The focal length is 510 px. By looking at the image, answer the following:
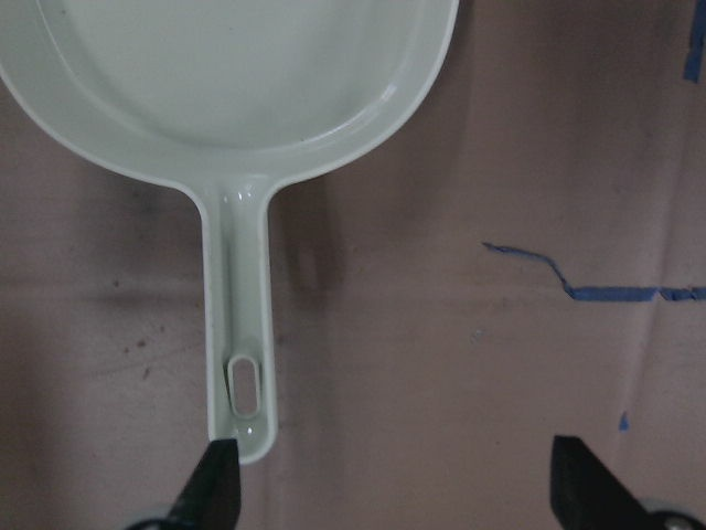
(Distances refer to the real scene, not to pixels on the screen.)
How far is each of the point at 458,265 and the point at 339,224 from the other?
0.080 metres

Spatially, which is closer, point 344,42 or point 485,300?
point 344,42

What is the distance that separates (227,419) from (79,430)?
0.143 m

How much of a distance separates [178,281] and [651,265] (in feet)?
0.993

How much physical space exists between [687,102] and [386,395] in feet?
0.863

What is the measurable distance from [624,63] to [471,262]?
14.8cm

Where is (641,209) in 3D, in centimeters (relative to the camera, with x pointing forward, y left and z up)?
(32.7, -18.2, 3.6)

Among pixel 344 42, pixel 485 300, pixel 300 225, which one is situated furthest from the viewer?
pixel 485 300

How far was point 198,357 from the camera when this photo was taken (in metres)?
0.322

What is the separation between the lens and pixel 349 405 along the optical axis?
0.340 meters

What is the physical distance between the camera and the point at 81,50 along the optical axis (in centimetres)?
26.8

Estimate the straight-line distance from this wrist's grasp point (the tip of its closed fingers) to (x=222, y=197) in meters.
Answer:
0.143

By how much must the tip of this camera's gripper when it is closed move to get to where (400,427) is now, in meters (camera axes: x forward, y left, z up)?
(0.188, -0.019, -0.053)

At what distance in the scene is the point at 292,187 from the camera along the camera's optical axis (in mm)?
302

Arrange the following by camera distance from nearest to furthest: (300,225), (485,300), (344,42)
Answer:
(344,42) → (300,225) → (485,300)

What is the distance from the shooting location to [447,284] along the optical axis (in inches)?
12.84

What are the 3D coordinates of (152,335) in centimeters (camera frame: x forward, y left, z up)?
(31.6, 12.5, -4.3)

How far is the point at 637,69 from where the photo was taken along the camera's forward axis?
0.305m

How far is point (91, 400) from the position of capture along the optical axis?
32.3 centimetres

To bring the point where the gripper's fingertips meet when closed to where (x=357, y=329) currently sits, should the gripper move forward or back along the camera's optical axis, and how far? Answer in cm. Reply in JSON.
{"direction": "forward", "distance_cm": 16.8}

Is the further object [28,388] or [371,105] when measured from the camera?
[28,388]

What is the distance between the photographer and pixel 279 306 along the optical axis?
1.047 feet

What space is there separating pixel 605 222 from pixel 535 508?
212 mm

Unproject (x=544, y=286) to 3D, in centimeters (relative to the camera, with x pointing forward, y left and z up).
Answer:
(33.3, -12.3, -1.4)

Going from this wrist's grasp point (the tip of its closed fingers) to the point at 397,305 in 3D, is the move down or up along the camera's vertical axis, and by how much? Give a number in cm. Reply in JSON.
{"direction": "up", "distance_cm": 3.2}

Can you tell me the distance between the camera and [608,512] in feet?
0.368

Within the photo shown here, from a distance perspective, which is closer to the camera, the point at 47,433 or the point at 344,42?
the point at 344,42
